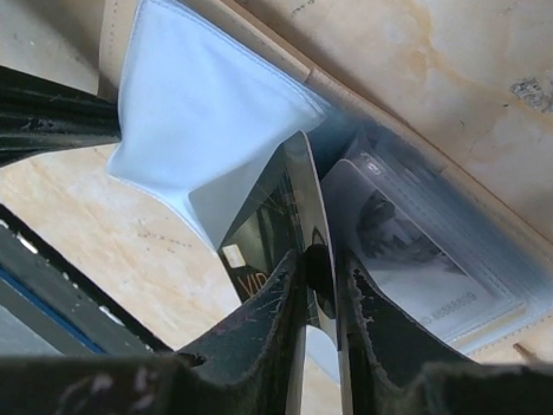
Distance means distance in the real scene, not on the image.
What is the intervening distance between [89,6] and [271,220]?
8.6cm

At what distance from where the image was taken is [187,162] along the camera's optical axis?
17.4 cm

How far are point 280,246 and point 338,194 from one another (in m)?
0.031

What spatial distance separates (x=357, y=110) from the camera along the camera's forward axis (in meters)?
0.133

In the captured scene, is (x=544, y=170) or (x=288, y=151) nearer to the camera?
(x=544, y=170)

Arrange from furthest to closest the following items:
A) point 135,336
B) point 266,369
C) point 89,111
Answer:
1. point 135,336
2. point 89,111
3. point 266,369

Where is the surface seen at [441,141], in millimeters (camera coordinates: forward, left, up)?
(128, -43, 17)

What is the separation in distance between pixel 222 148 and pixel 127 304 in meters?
0.176

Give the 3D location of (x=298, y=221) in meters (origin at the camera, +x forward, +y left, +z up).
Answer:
(0.145, -0.007, -0.004)

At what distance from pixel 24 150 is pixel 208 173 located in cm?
6.1

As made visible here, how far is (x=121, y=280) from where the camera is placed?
0.289 m

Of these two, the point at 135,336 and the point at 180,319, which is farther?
the point at 135,336

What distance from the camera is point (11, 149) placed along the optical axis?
0.176m

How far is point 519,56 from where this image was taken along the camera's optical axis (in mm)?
104

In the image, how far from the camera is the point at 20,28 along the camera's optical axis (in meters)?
0.186

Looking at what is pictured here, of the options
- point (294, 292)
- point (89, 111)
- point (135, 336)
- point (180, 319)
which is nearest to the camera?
point (294, 292)

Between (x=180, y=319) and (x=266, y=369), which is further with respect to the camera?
(x=180, y=319)

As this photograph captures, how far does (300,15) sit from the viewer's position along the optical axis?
12.6 cm

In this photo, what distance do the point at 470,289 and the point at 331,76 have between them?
67 mm

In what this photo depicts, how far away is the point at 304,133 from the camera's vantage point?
0.451 ft

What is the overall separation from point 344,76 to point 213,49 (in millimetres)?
34

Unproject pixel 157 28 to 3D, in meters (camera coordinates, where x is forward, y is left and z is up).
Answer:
(0.132, 0.030, 0.045)

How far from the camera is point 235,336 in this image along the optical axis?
0.085 metres
